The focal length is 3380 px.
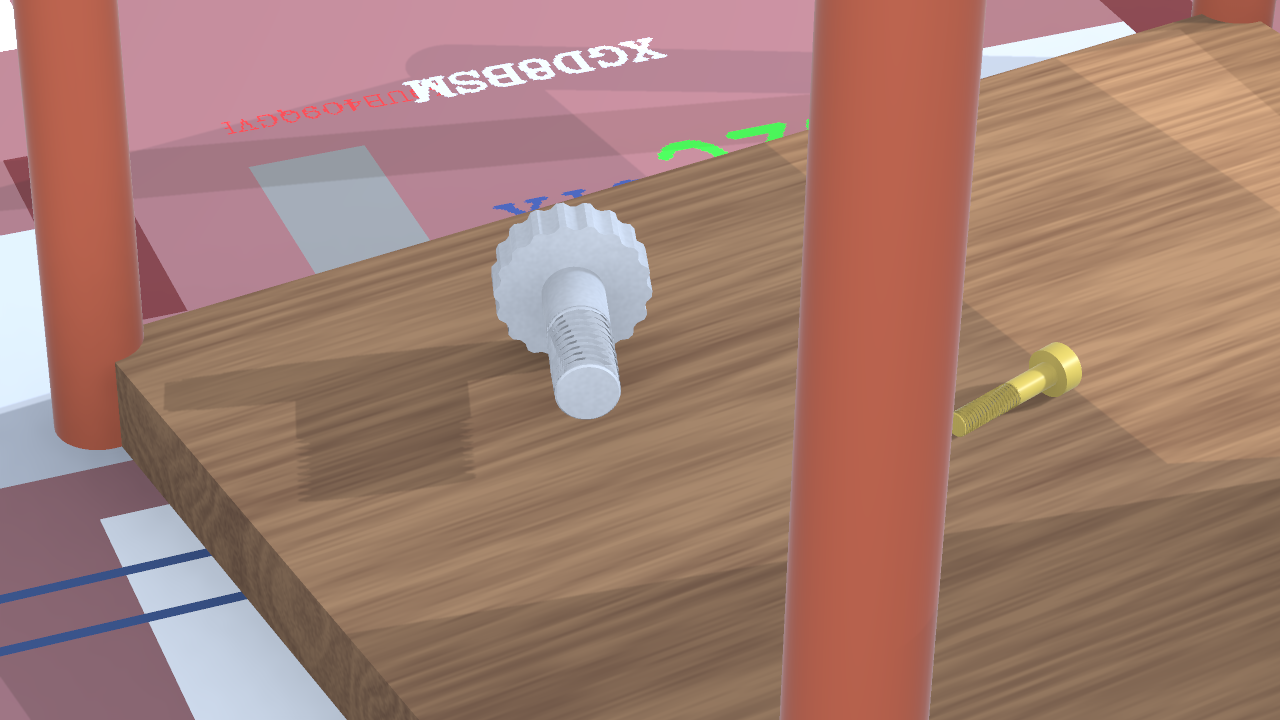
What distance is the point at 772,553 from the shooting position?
477 millimetres

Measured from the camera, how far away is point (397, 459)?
0.495m

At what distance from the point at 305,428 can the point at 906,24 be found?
228 millimetres

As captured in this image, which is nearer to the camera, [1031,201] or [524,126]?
[1031,201]

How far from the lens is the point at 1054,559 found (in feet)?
1.565

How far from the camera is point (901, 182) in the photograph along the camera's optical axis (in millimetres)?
297

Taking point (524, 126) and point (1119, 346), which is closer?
point (1119, 346)

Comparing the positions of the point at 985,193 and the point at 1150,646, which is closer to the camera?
the point at 1150,646

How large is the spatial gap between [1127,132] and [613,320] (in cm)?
11.4

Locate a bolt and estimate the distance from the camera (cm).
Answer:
[1041,376], 50.6 cm

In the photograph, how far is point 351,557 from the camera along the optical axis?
0.475 metres

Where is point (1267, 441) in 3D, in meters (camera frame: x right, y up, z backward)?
(0.093, -0.012, -0.502)

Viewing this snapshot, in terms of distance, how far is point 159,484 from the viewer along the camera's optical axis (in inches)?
20.19

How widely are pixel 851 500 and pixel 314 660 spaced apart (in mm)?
174

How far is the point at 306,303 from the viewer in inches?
20.86

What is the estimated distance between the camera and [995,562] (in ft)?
1.562

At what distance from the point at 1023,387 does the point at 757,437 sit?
40 millimetres

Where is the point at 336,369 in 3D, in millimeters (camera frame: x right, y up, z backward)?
(-46, -1, -514)
